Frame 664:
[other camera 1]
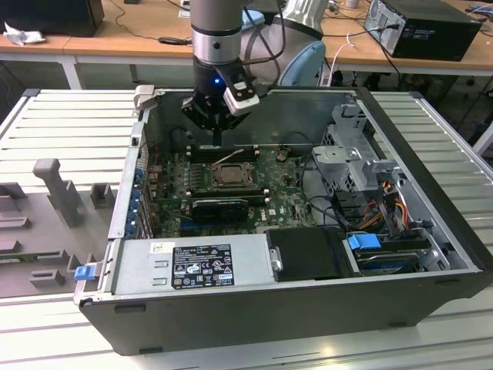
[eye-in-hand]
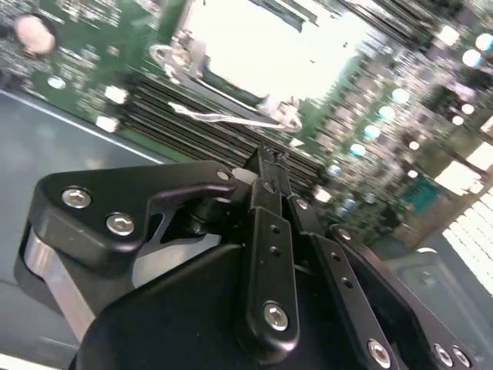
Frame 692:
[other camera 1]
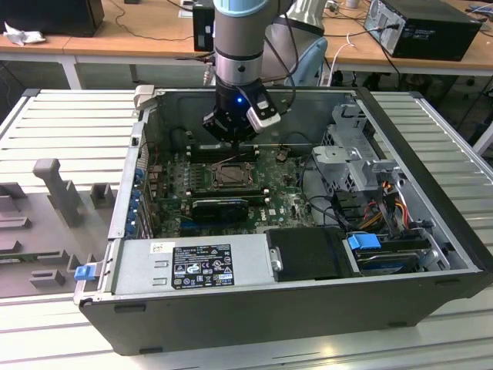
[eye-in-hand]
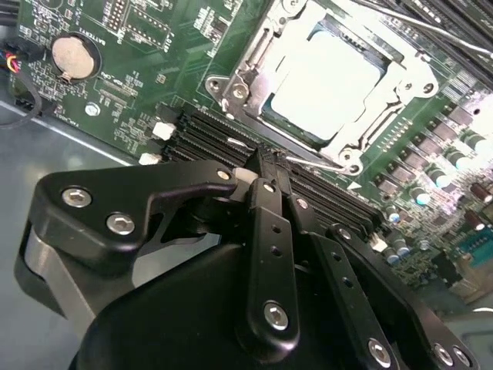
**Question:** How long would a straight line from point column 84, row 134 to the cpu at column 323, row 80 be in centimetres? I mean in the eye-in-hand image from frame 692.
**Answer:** 13.5 cm

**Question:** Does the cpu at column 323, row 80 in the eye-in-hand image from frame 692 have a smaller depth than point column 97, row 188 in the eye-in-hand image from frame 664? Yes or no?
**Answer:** no

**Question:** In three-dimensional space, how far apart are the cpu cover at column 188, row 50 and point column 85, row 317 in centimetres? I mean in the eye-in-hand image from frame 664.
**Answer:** 15.2 cm

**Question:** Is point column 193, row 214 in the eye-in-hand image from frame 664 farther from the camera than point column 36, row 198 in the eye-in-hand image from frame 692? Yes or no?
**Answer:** yes

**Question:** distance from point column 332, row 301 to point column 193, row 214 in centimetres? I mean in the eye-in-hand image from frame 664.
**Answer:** 5.4 cm

